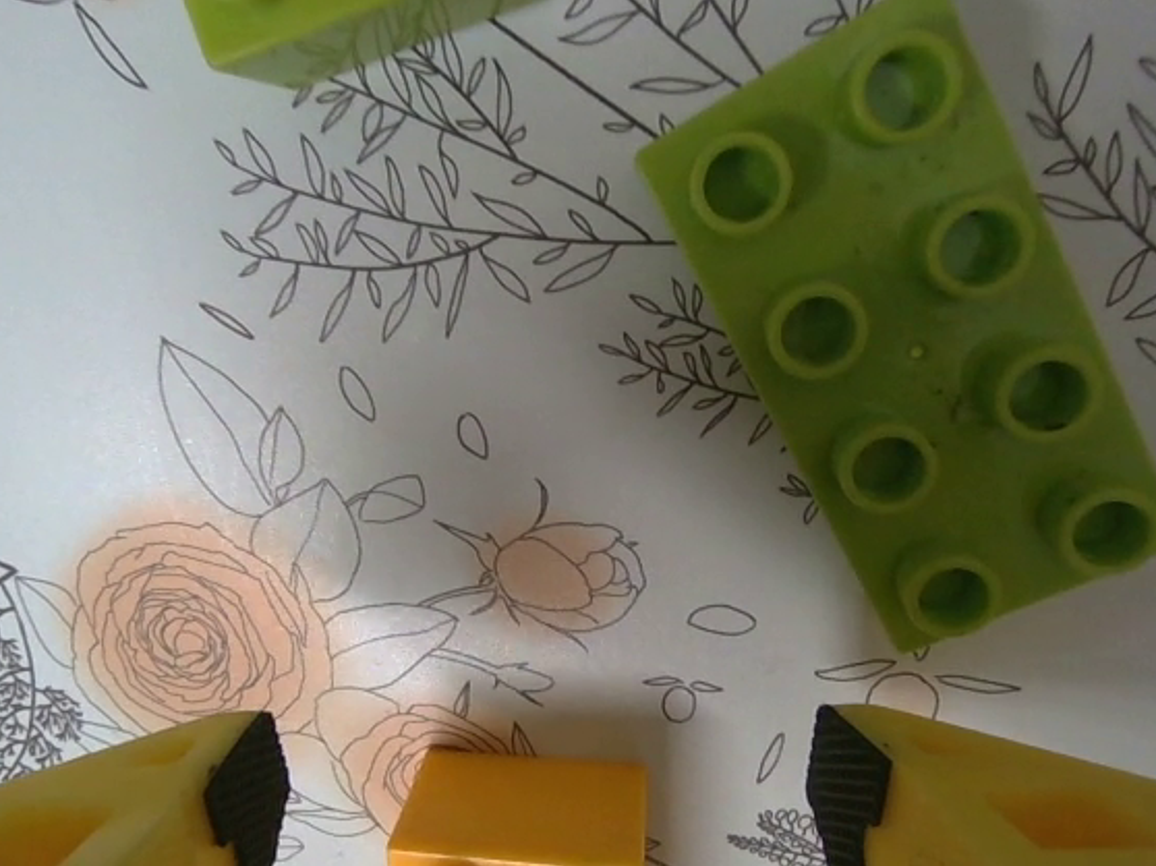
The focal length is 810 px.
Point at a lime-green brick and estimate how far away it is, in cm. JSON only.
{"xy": [852, 206], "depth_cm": 7.7}
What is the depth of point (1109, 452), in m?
0.080
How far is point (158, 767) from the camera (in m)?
0.076
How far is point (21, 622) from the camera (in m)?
0.121
